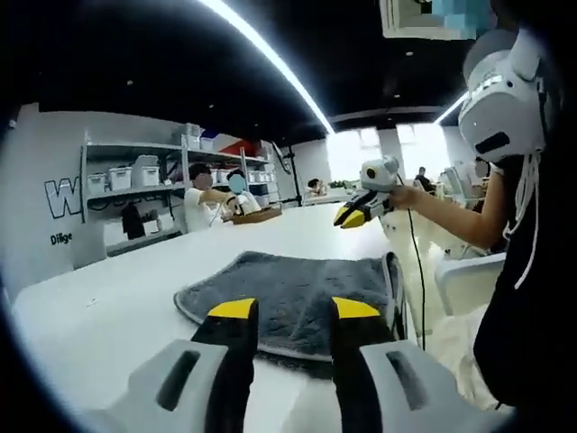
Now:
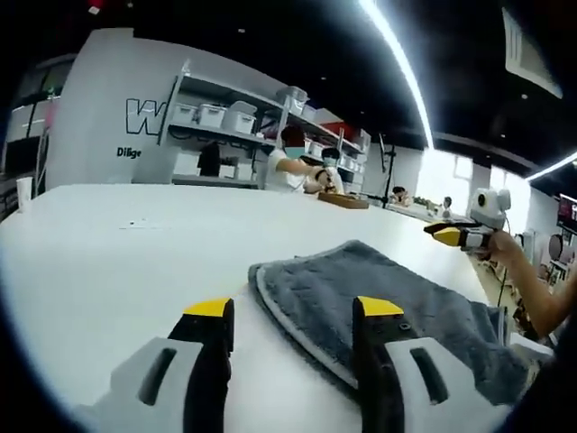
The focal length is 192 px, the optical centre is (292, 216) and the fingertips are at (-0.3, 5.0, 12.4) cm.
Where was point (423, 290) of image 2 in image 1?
[303, 269]
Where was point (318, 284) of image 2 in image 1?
[216, 293]
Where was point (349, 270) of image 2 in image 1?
[239, 275]
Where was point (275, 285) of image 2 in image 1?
[186, 300]
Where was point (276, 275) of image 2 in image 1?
[187, 294]
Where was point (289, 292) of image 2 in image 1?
[196, 302]
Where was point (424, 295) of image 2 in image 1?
[302, 272]
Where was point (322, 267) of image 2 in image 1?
[218, 280]
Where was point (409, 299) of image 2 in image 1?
[288, 280]
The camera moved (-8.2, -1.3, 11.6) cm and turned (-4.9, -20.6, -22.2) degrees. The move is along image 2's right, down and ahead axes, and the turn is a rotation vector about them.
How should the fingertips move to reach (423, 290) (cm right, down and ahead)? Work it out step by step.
Same point in image 1: (303, 269)
Lens distortion: too large to triangulate
Depth ≈ 20.8 cm
Right of the camera ≈ 18.5 cm
Down from the camera ≈ 10.6 cm
Offset = (right, down, depth) − fingertips = (18.5, 10.6, 20.8) − (-0.3, 5.0, 12.4) = (18.8, 5.6, 8.4) cm
If I closed now, would that point be between the fingertips? no
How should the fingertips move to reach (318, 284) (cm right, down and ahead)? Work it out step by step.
Same point in image 1: (216, 293)
Lens distortion: too large to triangulate
Depth ≈ 20.4 cm
Right of the camera ≈ 3.0 cm
Down from the camera ≈ 7.7 cm
Offset = (right, down, depth) − fingertips = (3.0, 7.7, 20.4) − (-0.3, 5.0, 12.4) = (3.3, 2.7, 8.0) cm
If I closed now, would that point be between the fingertips? no
